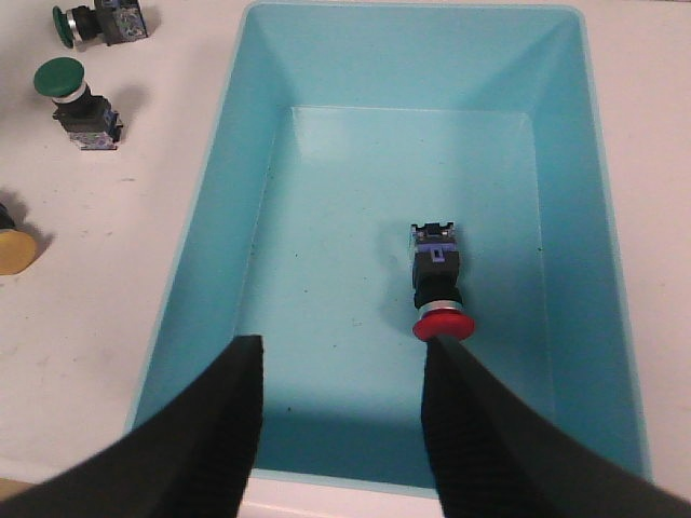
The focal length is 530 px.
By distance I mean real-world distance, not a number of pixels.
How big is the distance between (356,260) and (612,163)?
0.219m

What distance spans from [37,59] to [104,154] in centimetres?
14.4

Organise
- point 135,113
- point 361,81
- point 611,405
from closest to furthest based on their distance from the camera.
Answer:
point 611,405 < point 361,81 < point 135,113

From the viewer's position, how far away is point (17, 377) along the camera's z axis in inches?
14.67

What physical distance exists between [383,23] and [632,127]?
0.223 m

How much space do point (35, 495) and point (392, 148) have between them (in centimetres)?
40.4

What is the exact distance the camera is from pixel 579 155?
0.335 m

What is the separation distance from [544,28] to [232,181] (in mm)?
243

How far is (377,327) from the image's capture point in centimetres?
36.8

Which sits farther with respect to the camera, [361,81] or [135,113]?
[135,113]

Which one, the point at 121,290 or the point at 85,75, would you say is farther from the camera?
the point at 85,75

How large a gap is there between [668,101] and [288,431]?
405mm

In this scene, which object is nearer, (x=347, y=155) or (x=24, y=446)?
(x=24, y=446)

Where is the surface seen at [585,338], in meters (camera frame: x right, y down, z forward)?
(0.136, 0.051, 0.299)

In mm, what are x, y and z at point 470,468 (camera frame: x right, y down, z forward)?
(20, 35, 84)

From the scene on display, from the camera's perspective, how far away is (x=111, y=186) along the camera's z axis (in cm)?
44.7

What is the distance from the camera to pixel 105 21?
0.506m

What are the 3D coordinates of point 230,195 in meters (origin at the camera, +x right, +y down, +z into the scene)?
(-0.075, -0.034, 0.360)

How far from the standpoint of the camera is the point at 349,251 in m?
0.397

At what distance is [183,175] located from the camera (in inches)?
17.74

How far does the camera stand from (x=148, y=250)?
0.417 m

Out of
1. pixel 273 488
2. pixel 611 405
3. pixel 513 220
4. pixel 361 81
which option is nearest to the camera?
pixel 611 405

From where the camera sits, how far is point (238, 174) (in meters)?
0.372
